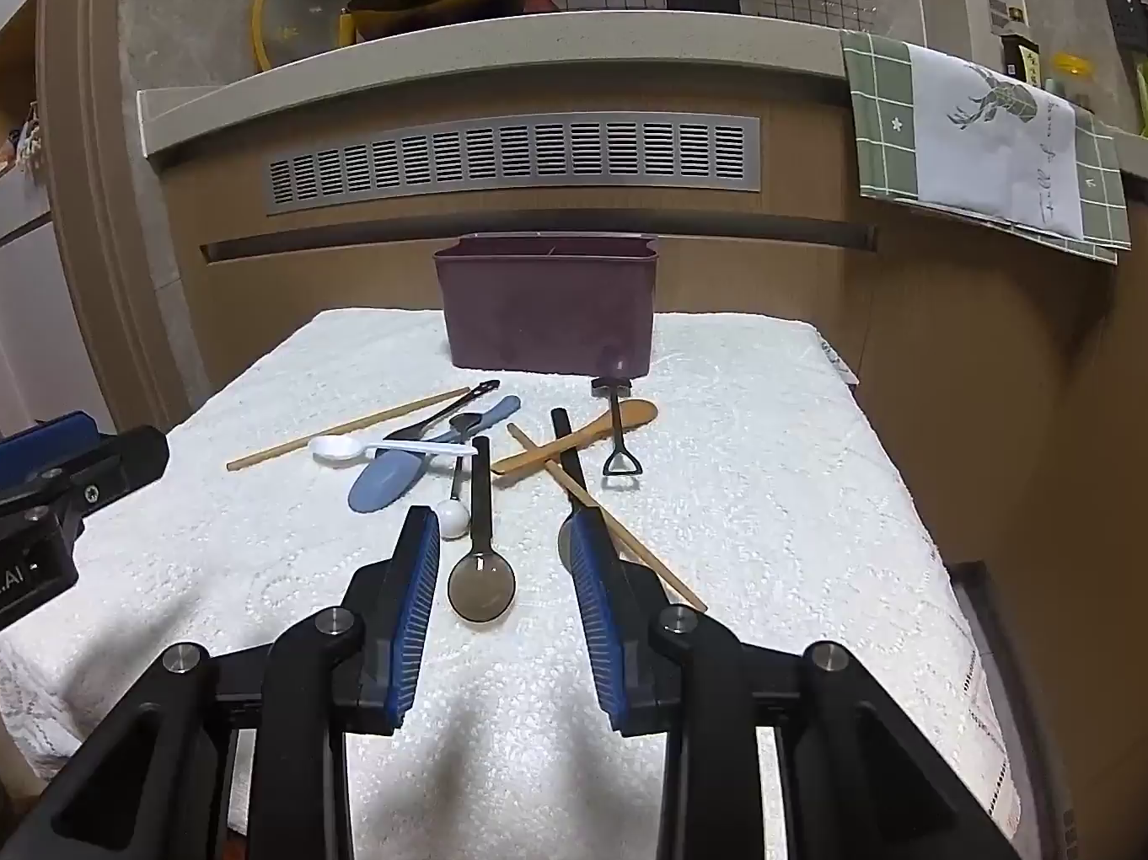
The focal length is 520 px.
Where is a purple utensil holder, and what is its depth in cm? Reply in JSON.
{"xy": [563, 305], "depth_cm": 41.9}
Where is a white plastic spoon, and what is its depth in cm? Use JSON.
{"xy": [338, 449], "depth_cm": 35.8}
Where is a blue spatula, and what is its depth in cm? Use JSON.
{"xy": [394, 472], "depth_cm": 32.1}
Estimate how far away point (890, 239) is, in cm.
44.8
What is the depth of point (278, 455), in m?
0.369
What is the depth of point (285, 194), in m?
0.591
